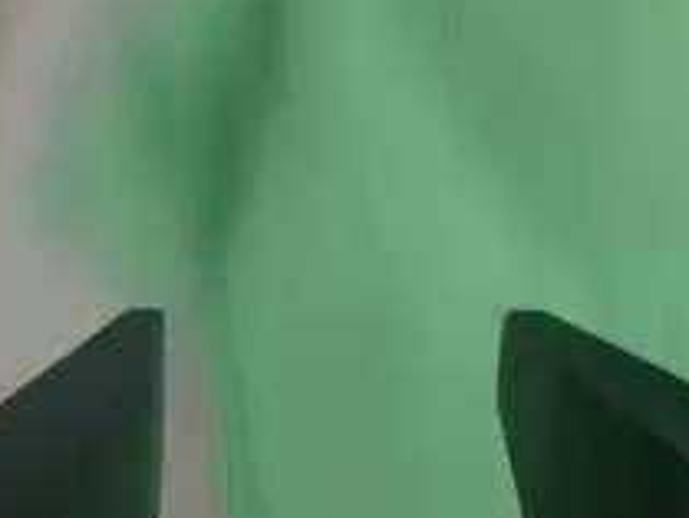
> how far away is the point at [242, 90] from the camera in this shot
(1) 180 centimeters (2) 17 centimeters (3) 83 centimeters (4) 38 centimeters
2
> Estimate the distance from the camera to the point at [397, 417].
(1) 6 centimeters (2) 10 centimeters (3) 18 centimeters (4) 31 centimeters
3
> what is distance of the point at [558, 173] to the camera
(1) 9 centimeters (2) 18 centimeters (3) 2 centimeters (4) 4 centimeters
2
